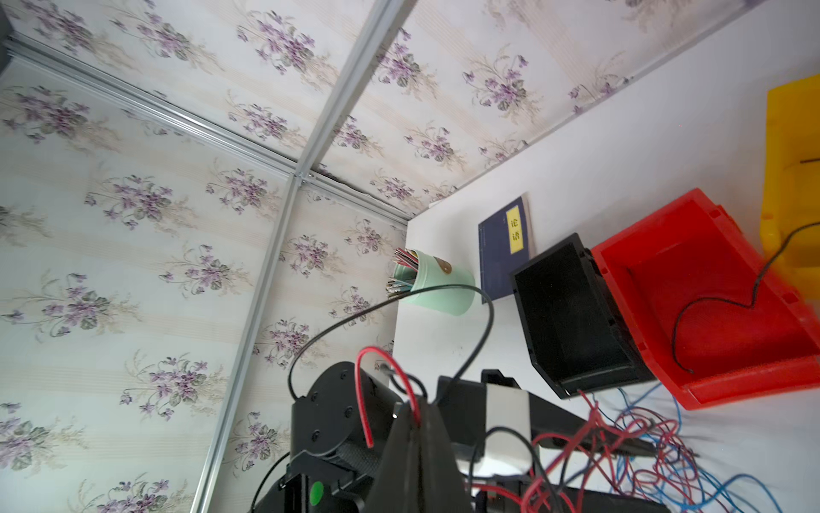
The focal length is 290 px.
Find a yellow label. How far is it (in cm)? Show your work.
Pixel: (513, 216)
Edge pixels: (512, 208), (517, 251)
Size in the image = sqrt((517 - 512)**2 + (251 - 208)**2) = 43 px
Real size ~ 8.9 cm
Distance = focal length * real size / size in the image = 290 * 8.9 / 43 = 60.0 cm
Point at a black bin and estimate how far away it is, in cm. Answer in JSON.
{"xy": [585, 355], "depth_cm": 41.8}
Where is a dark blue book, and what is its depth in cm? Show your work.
Pixel: (505, 241)
Edge pixels: (504, 207), (507, 295)
Size in the image = sqrt((507 - 504)**2 + (295 - 207)**2) = 88 px
Real size ~ 18.0 cm
Distance = focal length * real size / size in the image = 290 * 18.0 / 88 = 59.3 cm
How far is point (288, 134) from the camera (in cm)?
74.7
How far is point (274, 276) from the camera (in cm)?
76.8
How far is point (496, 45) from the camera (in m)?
0.496
